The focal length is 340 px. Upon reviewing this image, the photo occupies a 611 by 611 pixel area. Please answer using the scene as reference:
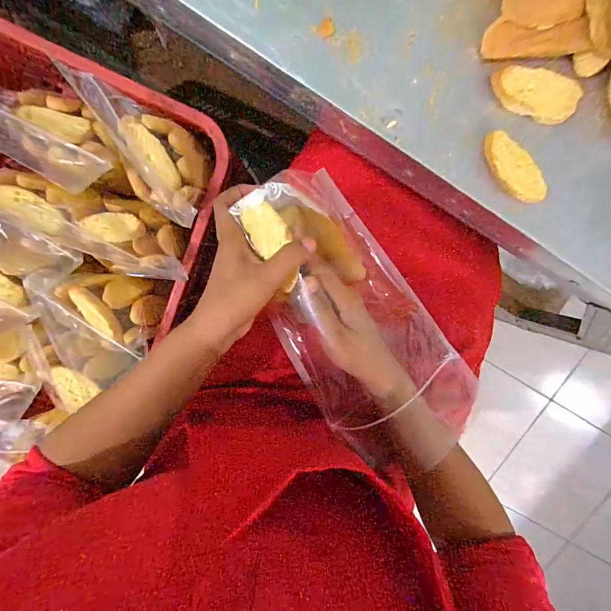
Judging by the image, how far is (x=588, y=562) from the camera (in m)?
1.255

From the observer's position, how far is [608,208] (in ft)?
1.212

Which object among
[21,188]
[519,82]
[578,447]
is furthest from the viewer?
[578,447]

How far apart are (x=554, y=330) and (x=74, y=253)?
0.903 meters

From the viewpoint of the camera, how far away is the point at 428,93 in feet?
1.174

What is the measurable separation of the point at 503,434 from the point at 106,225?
1.432 m

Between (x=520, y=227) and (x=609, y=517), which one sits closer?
(x=520, y=227)

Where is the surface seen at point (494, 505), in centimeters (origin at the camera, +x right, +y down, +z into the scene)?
(19.0, 20.2, 32.6)

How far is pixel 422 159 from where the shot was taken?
1.203 feet

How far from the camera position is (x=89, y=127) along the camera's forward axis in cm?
45.5

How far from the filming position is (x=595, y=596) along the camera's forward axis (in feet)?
4.130

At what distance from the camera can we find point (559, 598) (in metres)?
1.371

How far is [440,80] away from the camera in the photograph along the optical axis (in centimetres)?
35.6

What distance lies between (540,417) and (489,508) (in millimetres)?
1060

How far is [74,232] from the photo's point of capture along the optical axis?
0.460 m

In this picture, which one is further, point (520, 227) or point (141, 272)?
point (141, 272)

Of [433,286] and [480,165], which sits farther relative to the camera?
[433,286]

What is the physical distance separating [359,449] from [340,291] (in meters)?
0.172

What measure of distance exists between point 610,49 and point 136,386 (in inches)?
20.29

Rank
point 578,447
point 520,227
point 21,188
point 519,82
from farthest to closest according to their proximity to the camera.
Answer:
point 578,447 → point 21,188 → point 520,227 → point 519,82

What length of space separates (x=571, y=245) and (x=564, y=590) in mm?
1808

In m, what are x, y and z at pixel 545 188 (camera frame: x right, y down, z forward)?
(0.250, -0.120, 0.359)

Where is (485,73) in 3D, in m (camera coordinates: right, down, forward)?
(0.182, -0.232, 0.357)
